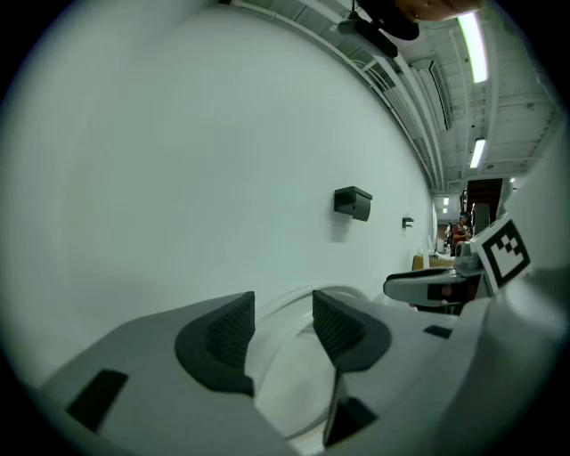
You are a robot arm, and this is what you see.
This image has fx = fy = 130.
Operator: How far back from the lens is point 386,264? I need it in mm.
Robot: Approximately 918 millimeters.
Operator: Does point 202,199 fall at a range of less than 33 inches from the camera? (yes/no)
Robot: Yes.
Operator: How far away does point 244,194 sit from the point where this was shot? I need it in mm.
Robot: Approximately 402 millimeters.
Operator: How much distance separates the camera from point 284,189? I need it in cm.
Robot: Approximately 46.6 centimeters.
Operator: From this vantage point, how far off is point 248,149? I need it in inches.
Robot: Approximately 15.8 inches.
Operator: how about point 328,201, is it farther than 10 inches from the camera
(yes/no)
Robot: Yes.
